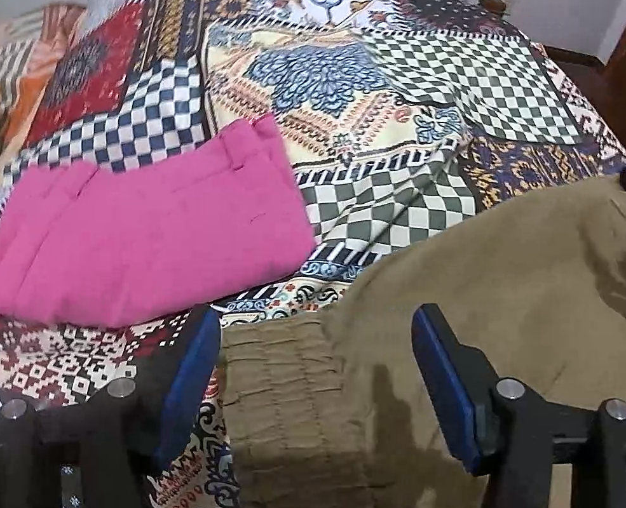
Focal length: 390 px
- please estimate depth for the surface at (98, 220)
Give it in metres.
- I'd estimate 0.269 metres.
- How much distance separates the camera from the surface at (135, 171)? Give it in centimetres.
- Around 33.1 centimetres.
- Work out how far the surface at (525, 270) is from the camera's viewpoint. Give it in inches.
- Estimated at 8.6 inches.
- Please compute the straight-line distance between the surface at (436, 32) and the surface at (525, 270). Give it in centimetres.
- About 37.8 centimetres, straight-line.
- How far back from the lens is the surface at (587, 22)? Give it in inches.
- Roughly 58.0 inches from the viewpoint.
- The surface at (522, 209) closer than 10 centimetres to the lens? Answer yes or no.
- No.
